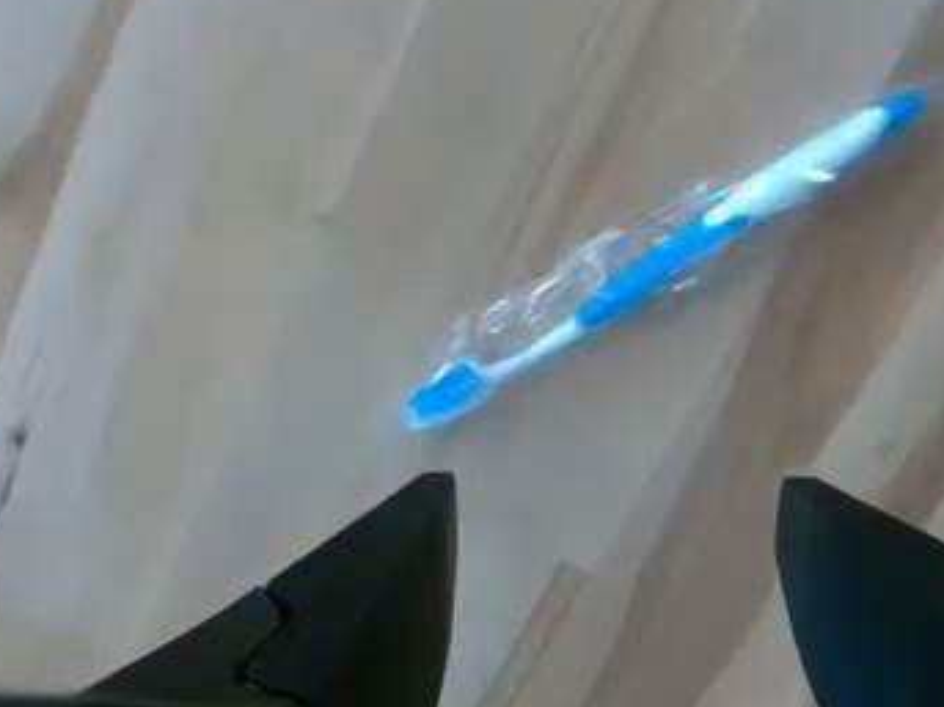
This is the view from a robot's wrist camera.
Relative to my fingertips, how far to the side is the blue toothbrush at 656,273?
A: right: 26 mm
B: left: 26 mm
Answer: A
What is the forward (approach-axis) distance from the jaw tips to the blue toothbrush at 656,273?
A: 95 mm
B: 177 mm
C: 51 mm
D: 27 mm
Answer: B
